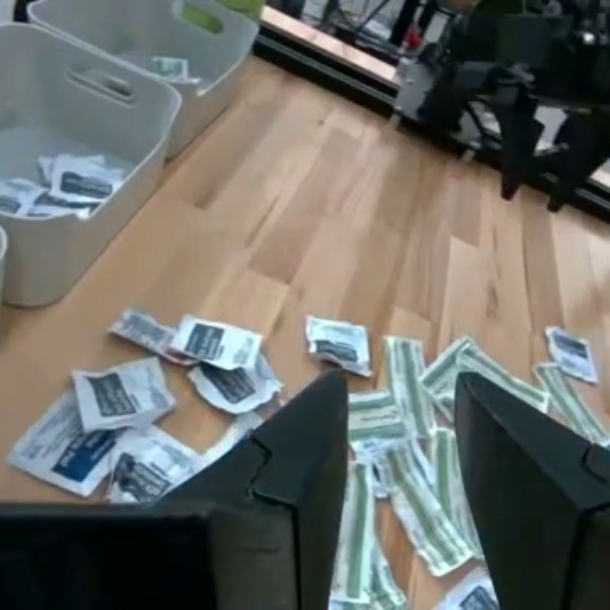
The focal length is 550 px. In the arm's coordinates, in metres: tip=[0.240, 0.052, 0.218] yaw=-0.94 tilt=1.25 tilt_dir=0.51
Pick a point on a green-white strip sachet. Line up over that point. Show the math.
Green-white strip sachet: pixel (402, 348)
Spot straight below the gripper: below the image
Gap right in the image ~ 0.096 m
Gap up in the image ~ 0.243 m
Image right, in the arm's axes = (cos(yaw), sin(yaw)) = (cos(-0.94), sin(-0.94)) = (0.590, -0.808)
Image up, in the arm's axes = (-sin(yaw), cos(yaw)) = (0.808, 0.590)
Move = gap right * image right + gap up * image up = 0.096 * (0.590, -0.808) + 0.243 * (0.808, 0.590) = (0.253, 0.066) m
Goal = tip + move = (0.240, 0.052) + (0.253, 0.066) = (0.493, 0.118) m
Length of the move = sqrt(0.253**2 + 0.066**2) = 0.261 m
Lined up already (within 0.02 m)? 0.261 >= 0.02, so no
